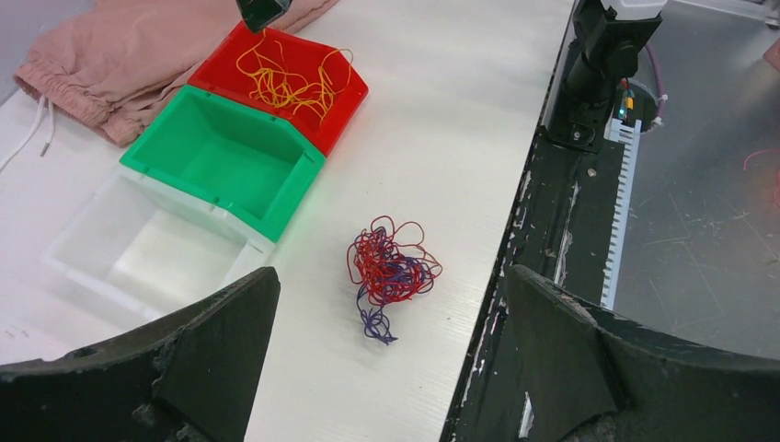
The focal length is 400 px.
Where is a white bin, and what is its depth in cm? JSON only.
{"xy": [153, 248], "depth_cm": 45.9}
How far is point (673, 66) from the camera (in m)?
0.581
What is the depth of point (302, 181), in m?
0.460
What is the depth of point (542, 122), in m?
0.540
